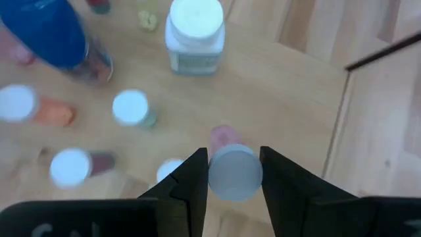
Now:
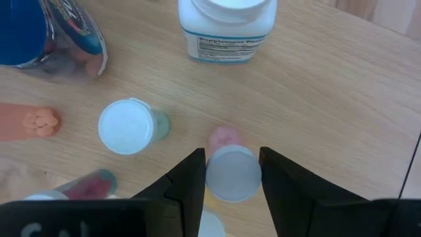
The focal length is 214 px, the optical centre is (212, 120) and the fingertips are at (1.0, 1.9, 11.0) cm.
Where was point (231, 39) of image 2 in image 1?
[197, 56]
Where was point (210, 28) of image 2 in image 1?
[184, 49]
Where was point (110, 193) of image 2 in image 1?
[110, 168]
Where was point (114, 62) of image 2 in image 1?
[117, 73]
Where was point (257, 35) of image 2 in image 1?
[214, 55]
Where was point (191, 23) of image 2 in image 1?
[172, 46]
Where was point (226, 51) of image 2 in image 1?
[196, 65]
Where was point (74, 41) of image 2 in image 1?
[97, 56]
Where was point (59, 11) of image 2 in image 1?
[90, 38]
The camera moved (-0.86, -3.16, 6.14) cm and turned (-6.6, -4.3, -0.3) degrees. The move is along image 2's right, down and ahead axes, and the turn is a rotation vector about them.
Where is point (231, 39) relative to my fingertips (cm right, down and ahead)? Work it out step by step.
Match in image 1: (197, 56)
Lens distortion: small
Without the rotation = (197, 56) rotated by (6.6, 4.3, 0.3) degrees = (213, 28)
Shift in x = 213 - 231 = -18 px
Pixels from centre = 213 - 212 = 1 px
Depth = (focal length × move right - pixels from centre × move ahead) / shift = (214 × (-0.86) - 1 × 6.14) / (-18) = (-184.04 - 6.14) / (-18) = -190.18 / (-18) = 10.6 cm
Right of the camera = (x - centre x) × depth / focal length = (231 - 212) × 10.6 / 214 = 0.9 cm
Down from the camera = (y - centre y) × depth / focal length = (39 - 120) × 10.6 / 214 = -4.0 cm
Offset = (right, down, depth) - fingertips = (0.9, -4.0, 10.6) - (1.0, 1.9, 11.0) = (-0.1, -5.9, -0.4) cm
If I closed now, would that point be between the fingertips? no
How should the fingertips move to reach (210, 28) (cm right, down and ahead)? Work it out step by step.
Match in image 1: (184, 49)
Lens distortion: small, but there's too little parallax to triangulate reliably
Depth ≈ 10.1 cm
Right of the camera = (x - centre x) × depth / focal length = (210 - 212) × 10.1 / 214 = -0.1 cm
Down from the camera = (y - centre y) × depth / focal length = (28 - 120) × 10.1 / 214 = -4.3 cm
Offset = (right, down, depth) - fingertips = (-0.1, -4.3, 10.1) - (1.0, 1.9, 11.0) = (-1.1, -6.2, -0.9) cm
If I closed now, would that point be between the fingertips? no
